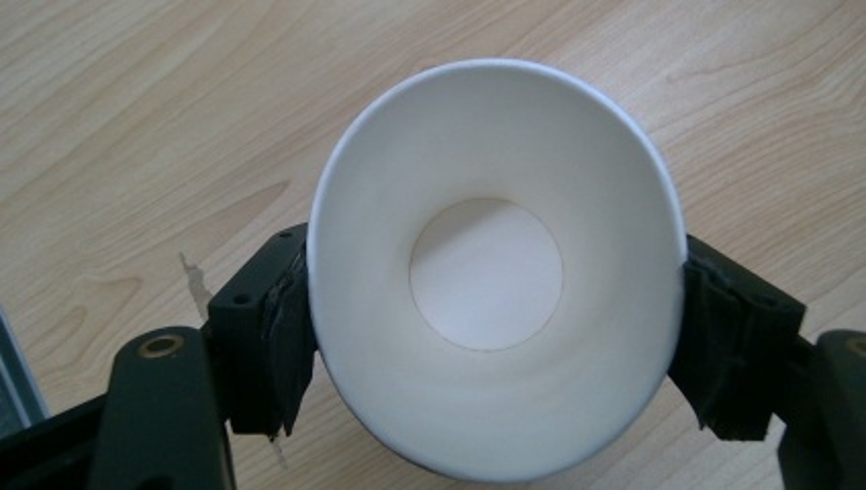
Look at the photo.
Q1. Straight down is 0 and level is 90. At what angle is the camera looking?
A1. 10 deg

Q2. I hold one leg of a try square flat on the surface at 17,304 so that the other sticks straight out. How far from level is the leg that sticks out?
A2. 90 deg

